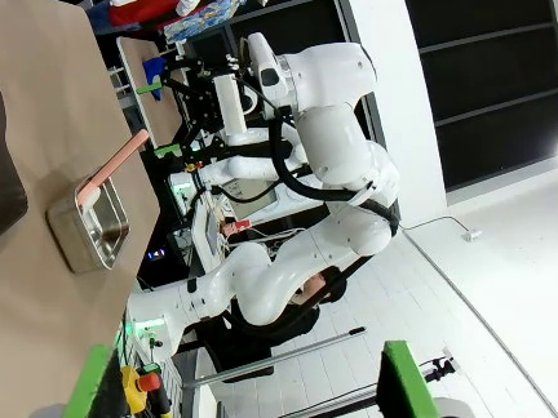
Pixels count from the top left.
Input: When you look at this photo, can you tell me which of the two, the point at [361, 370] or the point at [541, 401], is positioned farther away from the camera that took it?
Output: the point at [361, 370]
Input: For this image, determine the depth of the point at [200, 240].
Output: 2.42 metres
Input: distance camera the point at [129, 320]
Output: 1.12 metres
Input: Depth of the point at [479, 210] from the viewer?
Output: 4.92 metres
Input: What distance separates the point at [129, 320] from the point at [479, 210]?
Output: 4.62 metres
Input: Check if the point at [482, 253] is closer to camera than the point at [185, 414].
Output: no
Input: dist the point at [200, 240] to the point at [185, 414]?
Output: 1.22 metres
